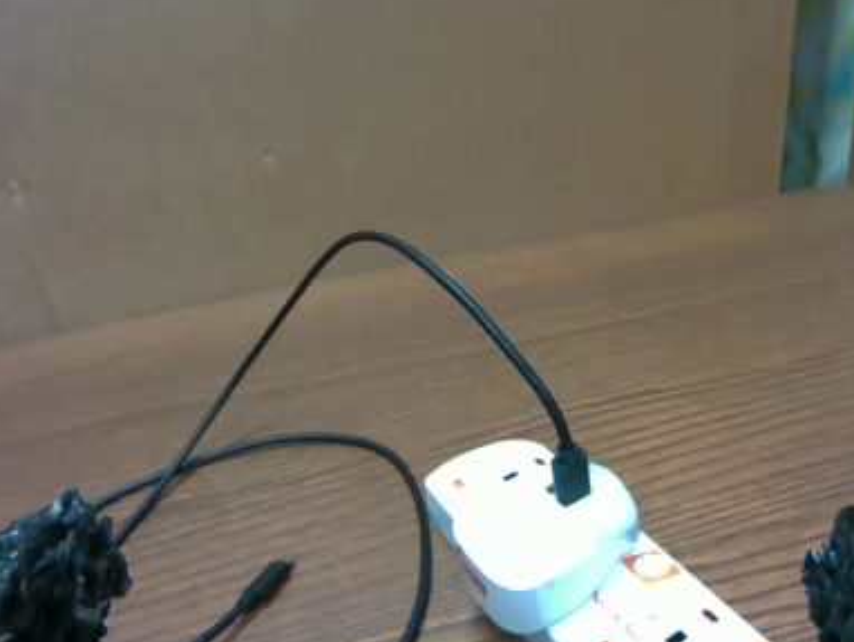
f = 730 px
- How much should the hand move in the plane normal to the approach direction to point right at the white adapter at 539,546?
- right: 22 millimeters and down: 129 millimeters
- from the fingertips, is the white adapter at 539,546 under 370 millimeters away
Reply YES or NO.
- YES
